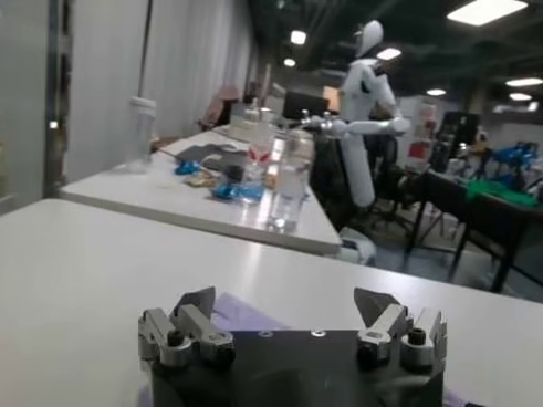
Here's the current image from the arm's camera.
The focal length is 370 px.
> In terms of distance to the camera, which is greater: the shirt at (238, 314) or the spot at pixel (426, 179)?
The spot at pixel (426, 179).
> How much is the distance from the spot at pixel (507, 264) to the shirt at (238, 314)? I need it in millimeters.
Approximately 2268 mm.
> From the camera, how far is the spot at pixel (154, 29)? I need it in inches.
Roughly 118.2 in from the viewpoint.
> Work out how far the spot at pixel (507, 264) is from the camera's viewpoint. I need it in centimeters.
Roughly 216.7 cm from the viewpoint.
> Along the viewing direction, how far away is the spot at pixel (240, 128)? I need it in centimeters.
230.2 cm from the camera.
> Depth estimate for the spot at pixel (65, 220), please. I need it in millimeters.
Around 570 mm.
